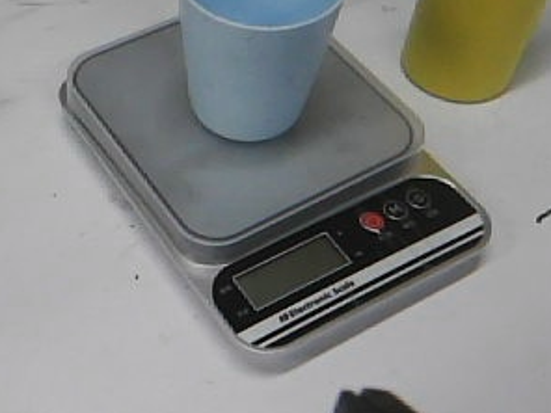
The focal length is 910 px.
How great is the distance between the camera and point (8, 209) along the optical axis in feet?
1.50

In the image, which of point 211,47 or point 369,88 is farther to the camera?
point 369,88

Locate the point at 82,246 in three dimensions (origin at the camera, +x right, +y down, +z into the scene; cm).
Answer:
(-9.6, 2.0, 44.9)

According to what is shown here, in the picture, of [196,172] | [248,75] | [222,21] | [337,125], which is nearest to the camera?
[222,21]

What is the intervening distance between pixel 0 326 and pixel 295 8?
205 millimetres

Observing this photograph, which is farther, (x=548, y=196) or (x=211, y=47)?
(x=548, y=196)

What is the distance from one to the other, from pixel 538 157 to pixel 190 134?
196 millimetres

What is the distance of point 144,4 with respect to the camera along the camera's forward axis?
0.57 metres

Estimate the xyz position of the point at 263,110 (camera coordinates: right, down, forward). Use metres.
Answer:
(-0.006, -0.045, 0.432)

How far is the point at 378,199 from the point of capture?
0.46 meters

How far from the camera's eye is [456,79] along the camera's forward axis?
1.742 ft

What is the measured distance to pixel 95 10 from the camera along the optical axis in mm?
564

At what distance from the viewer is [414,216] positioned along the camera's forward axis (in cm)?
45.7

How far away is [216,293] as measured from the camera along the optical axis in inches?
16.30

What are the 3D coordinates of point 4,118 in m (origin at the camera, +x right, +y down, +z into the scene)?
(-0.151, -0.050, 0.499)

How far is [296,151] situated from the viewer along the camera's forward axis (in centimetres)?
45.4

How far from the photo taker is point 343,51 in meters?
0.51

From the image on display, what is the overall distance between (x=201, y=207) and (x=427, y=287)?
4.58 inches

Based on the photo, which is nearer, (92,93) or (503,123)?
(92,93)

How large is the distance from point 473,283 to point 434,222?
1.43 inches

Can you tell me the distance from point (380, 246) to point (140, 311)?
11.8cm

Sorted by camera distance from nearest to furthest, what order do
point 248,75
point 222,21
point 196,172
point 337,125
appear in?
point 222,21, point 248,75, point 196,172, point 337,125

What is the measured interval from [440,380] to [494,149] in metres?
0.15
